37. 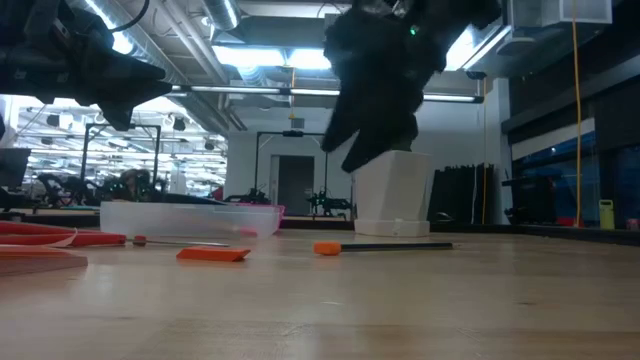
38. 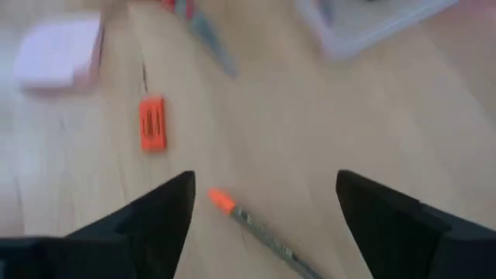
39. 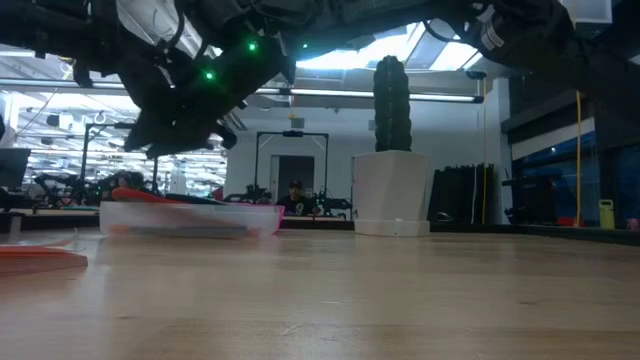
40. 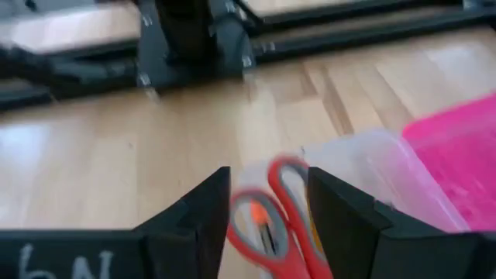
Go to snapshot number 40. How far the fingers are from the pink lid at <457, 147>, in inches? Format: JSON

{"estimate_in": 7.6}

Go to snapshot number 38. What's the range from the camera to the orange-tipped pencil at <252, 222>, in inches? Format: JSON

{"estimate_in": 7.6}

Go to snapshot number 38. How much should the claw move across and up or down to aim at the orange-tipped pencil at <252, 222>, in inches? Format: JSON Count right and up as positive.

{"right_in": -0.3, "up_in": -2.8}

